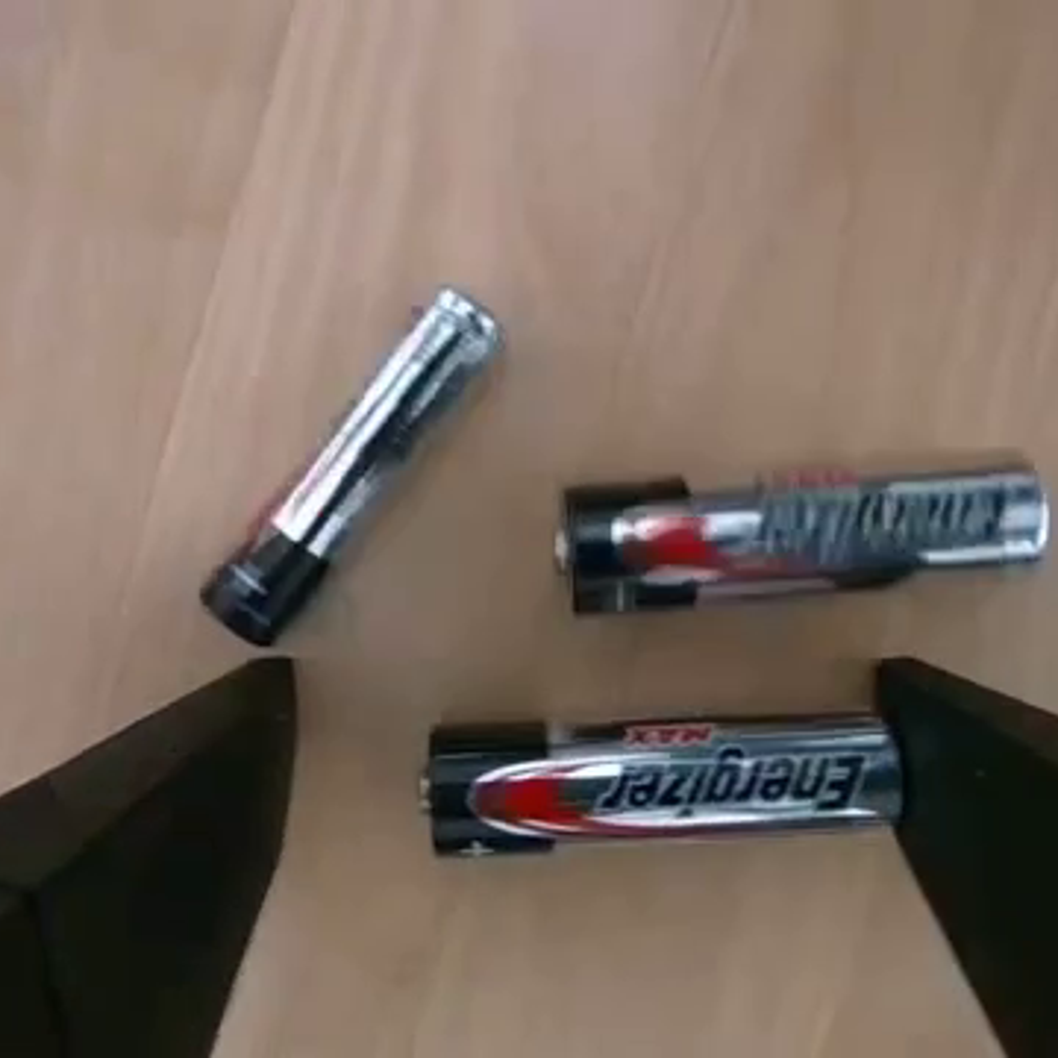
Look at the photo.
### What depth does the camera see the small battery at (260, 589) at? Round it.
10cm

### Estimate the physical length of the small battery at (260, 589) from the picture. Round it.
4cm

